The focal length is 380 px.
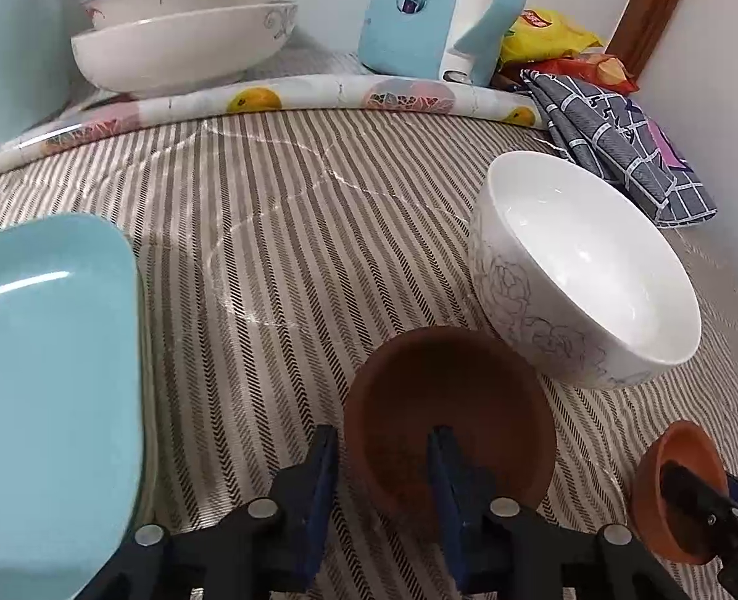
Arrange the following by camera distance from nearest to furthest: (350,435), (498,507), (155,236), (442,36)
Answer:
(498,507), (350,435), (155,236), (442,36)

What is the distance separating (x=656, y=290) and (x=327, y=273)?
167 mm

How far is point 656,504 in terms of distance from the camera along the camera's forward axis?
0.099 meters

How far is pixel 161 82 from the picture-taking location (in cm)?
20.5

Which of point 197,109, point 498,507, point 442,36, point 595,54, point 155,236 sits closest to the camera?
point 498,507

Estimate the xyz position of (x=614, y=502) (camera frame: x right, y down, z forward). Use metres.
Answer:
(0.112, 0.089, 0.127)

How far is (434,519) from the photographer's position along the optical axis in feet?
0.291

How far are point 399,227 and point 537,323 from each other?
10.0 centimetres

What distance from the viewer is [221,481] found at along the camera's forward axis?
0.109 meters

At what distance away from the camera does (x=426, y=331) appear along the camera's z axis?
0.410ft

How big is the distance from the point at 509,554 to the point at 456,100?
0.323 meters

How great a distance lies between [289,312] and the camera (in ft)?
0.505

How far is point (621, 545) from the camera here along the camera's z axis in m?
0.052

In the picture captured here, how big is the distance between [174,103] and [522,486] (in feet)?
0.958

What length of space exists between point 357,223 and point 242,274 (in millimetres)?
67

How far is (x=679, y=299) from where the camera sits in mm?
141

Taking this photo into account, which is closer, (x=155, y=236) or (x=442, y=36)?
(x=155, y=236)

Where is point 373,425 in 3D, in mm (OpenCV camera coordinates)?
(1, 39, 114)

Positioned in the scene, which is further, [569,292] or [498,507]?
[569,292]

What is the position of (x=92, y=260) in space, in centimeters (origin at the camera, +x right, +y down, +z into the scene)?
(-10.7, -1.9, 11.9)

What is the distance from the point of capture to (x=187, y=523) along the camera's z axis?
0.320 feet
